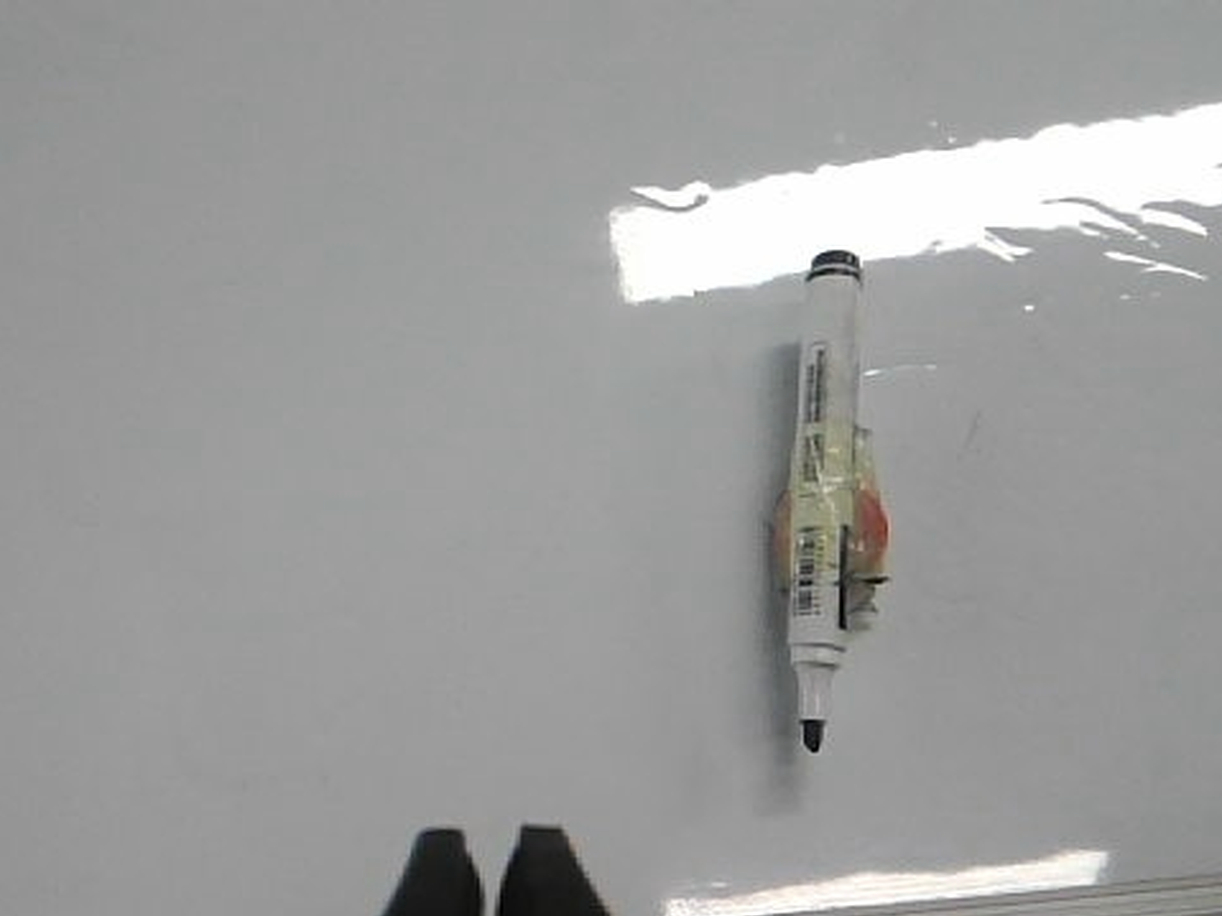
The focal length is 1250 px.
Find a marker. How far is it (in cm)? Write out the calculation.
Location: (825, 478)
Opposite edges: (821, 736), (826, 251)
Size in the image = sqrt((826 - 821)**2 + (736 - 251)**2) = 485 px
True size ~ 13.3 cm
Distance from the camera = focal length * true size / size in the image = 1250 * 13.3 / 485 = 34.3 cm
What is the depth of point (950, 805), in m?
0.32
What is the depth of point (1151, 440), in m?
0.35
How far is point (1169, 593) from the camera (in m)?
0.34
